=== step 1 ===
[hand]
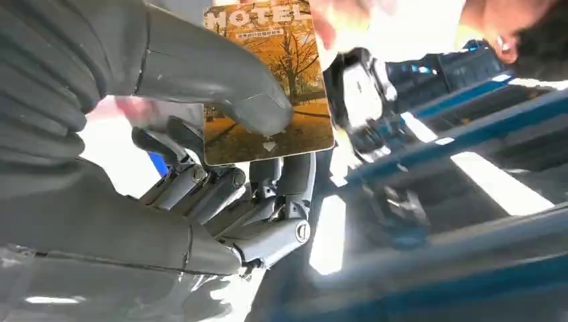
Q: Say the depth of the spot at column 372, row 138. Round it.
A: approximately 2.5 metres
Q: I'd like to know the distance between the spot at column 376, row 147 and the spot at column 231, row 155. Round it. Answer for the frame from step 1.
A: approximately 2.5 metres
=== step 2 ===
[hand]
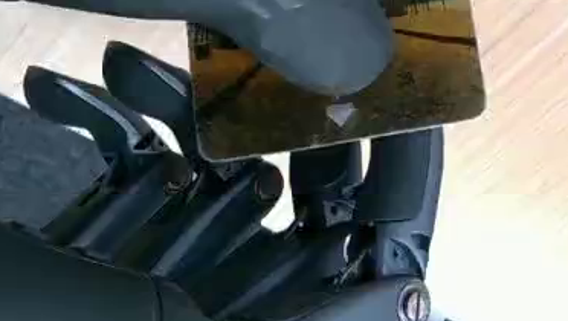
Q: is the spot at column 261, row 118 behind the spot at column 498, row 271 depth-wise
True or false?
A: false
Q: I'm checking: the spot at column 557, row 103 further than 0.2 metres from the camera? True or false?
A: true
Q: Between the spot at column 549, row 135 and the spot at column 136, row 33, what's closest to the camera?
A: the spot at column 136, row 33
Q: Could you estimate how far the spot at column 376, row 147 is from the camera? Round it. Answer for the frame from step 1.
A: approximately 2.5 metres
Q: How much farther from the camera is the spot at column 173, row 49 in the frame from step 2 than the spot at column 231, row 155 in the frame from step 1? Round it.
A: 0.1 metres
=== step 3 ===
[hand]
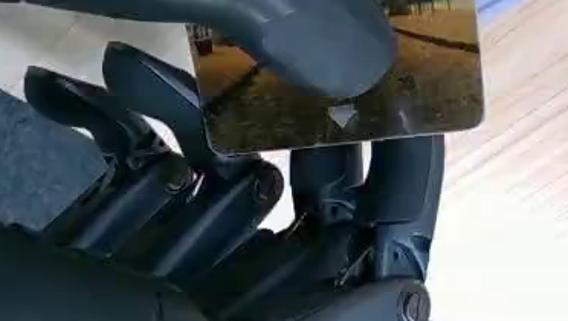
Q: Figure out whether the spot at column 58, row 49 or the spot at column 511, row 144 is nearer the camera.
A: the spot at column 58, row 49
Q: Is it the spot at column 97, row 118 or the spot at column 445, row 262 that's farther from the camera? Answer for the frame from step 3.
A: the spot at column 445, row 262
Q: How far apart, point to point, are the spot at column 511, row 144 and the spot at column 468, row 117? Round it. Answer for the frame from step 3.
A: approximately 0.1 metres
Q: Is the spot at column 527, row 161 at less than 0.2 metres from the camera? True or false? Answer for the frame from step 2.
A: false
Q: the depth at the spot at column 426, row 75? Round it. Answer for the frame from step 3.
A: approximately 0.1 metres
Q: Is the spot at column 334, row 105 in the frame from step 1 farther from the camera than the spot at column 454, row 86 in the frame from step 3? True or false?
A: true
